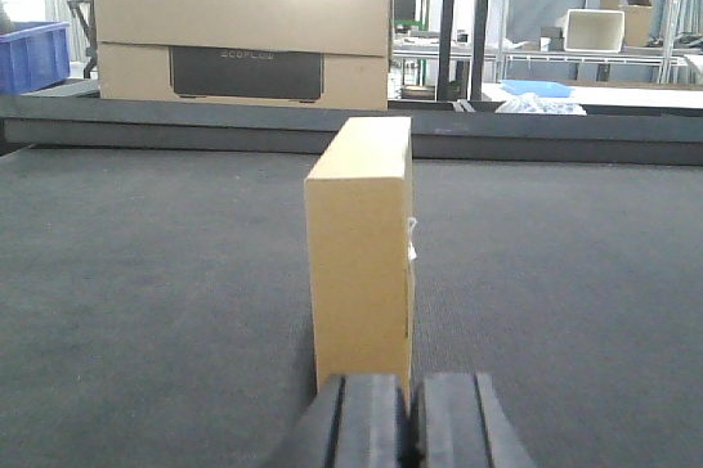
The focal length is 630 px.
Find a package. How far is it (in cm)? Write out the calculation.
Position in the image: (361, 257)
Edge pixels: (308, 256), (413, 252)
Span in pixels = sqrt((413 - 308)^2 + (256 - 252)^2) = 105 px
Actual span: about 5.5 cm
Distance = focal length * actual span / span in pixels = 630 * 5.5 / 105 = 33.0 cm
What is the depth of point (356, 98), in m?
1.050
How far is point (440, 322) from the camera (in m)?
0.497
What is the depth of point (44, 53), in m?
1.735
